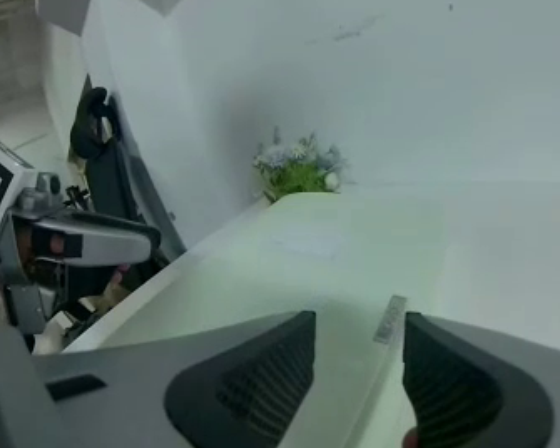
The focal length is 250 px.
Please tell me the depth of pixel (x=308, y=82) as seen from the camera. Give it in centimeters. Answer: roughly 43.6 cm
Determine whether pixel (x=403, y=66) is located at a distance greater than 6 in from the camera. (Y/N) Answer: Y
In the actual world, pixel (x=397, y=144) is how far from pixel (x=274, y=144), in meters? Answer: roughly 0.262 m
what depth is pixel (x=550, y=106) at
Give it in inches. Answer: roughly 7.2 in
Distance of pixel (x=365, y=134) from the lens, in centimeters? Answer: roughly 41.6 cm
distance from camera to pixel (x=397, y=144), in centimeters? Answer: roughly 38.4 cm
